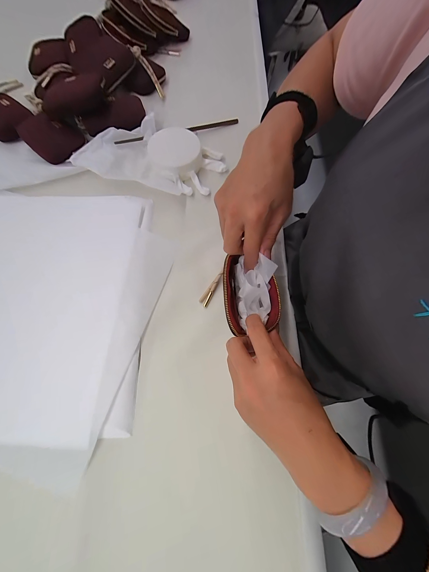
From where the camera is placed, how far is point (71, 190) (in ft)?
1.219

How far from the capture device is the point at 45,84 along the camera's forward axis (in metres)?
0.430

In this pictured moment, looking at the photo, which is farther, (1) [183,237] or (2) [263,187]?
(1) [183,237]

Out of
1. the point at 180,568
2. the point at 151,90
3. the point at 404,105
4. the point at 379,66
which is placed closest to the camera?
the point at 404,105

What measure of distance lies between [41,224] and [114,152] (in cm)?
18.3

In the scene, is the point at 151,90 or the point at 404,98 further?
the point at 151,90

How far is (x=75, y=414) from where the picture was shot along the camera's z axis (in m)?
0.262

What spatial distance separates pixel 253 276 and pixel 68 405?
284mm

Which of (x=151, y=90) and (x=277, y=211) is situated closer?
(x=277, y=211)

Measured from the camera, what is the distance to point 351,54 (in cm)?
22.3

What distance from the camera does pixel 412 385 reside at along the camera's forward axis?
5.80 inches

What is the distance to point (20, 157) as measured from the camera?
39.8cm

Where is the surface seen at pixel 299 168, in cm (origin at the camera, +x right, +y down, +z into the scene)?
(11.2, -15.6, 27.7)

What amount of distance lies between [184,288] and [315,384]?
24.8cm

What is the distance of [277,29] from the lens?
2.774ft

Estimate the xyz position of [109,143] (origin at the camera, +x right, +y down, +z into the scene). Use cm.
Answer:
(-19.4, -26.3, 38.7)

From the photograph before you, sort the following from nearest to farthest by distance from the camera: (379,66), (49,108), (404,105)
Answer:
(404,105), (379,66), (49,108)

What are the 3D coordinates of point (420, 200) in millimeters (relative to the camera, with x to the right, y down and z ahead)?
(136, -56, 138)

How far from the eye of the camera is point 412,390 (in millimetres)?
148

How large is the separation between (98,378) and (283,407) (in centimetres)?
23.4

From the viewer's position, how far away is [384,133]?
0.526 feet

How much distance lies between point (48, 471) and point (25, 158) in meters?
0.508

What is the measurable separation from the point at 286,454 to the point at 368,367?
105 millimetres
